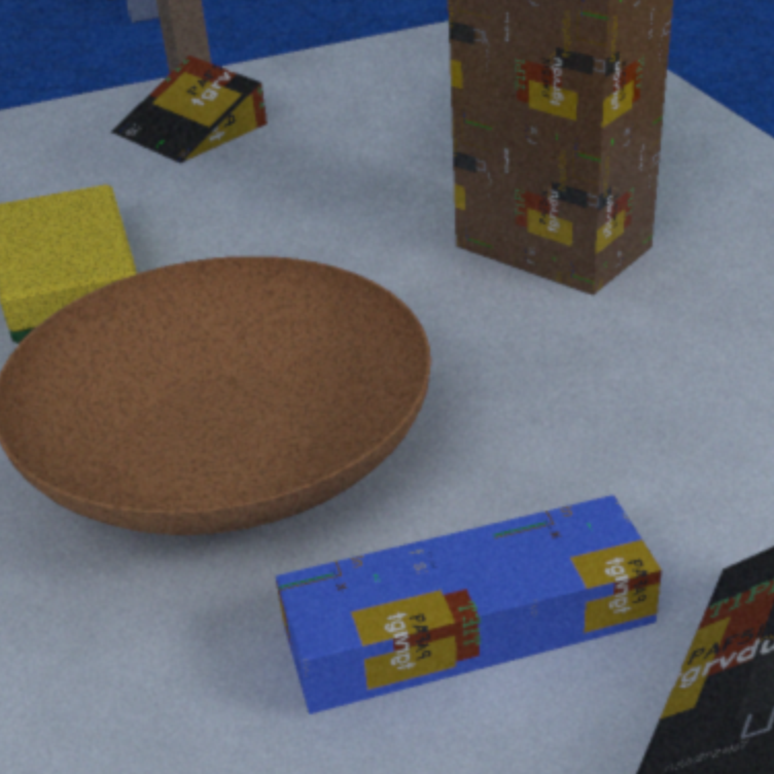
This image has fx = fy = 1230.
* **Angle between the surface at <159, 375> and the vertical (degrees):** 63 deg
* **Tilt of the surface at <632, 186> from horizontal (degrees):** 90 deg
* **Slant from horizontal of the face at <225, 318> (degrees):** 38 deg
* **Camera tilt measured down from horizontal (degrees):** 36 deg
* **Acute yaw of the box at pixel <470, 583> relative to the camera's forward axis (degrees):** 77 deg
